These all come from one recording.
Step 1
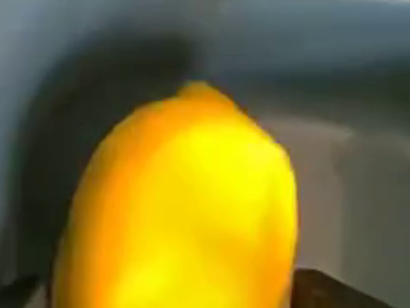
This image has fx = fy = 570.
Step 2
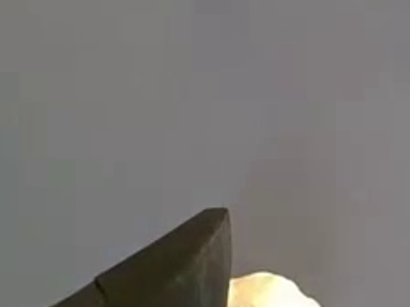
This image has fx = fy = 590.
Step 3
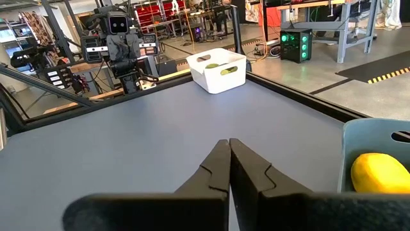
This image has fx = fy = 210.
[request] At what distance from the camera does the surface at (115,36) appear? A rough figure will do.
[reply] roughly 51 cm
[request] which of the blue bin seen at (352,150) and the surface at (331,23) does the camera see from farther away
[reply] the surface at (331,23)
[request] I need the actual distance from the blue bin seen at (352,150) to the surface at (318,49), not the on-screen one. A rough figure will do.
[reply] roughly 454 cm
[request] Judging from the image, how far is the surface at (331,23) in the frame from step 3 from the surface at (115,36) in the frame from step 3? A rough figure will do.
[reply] roughly 359 cm
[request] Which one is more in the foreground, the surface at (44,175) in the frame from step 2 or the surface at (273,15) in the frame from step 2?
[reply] the surface at (44,175) in the frame from step 2
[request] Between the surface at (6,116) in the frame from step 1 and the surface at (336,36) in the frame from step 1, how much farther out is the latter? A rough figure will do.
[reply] roughly 3 cm
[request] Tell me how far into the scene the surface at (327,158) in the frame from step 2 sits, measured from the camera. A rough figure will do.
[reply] roughly 33 cm
